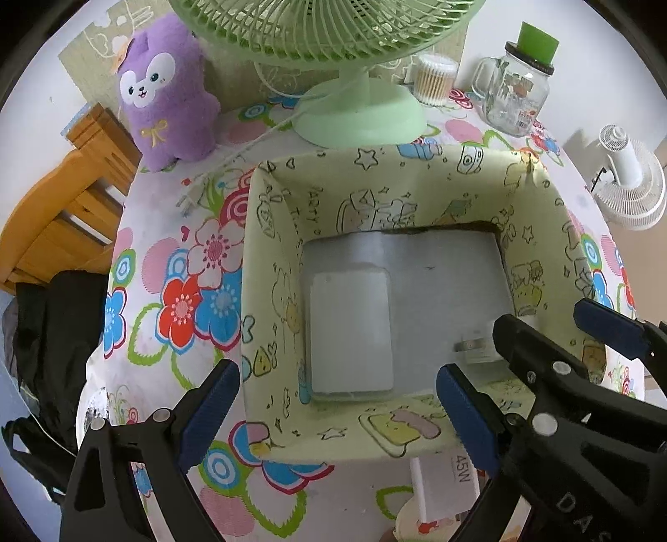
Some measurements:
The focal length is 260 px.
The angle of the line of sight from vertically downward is 22°.
